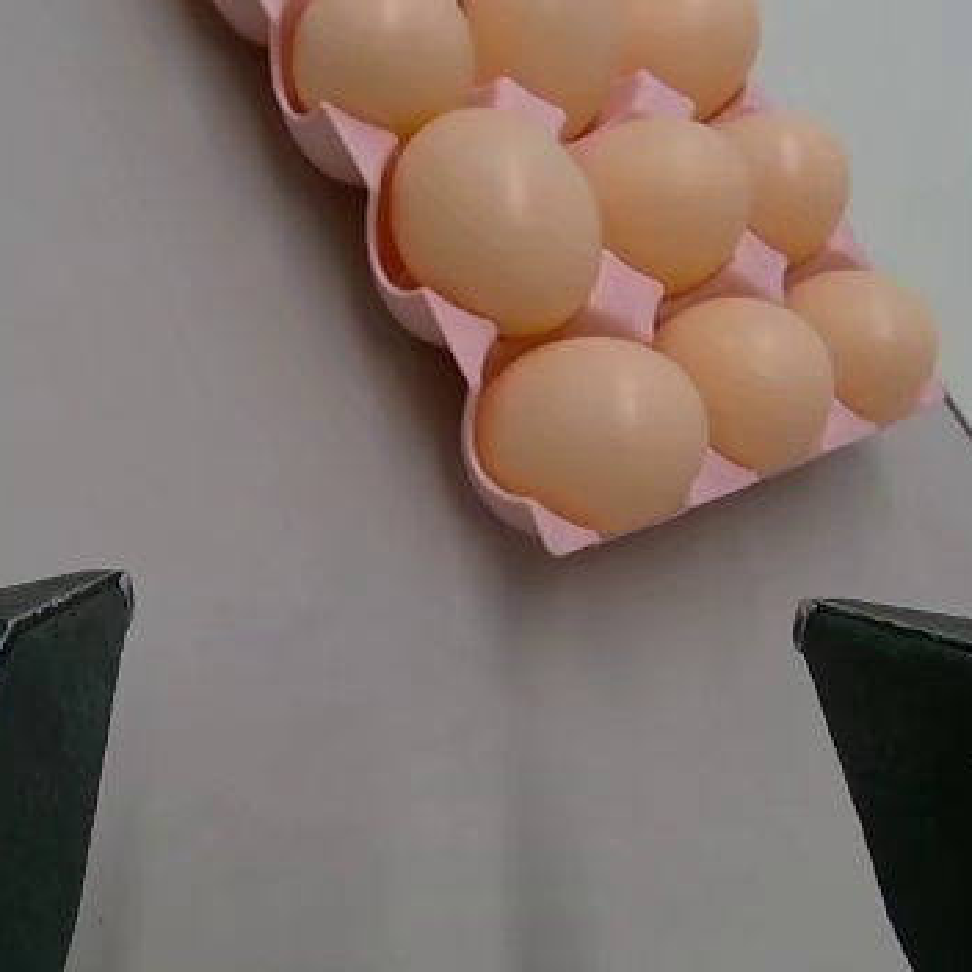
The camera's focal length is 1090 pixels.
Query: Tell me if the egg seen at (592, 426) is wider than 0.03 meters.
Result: Yes
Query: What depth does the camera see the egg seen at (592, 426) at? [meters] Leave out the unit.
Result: 0.202
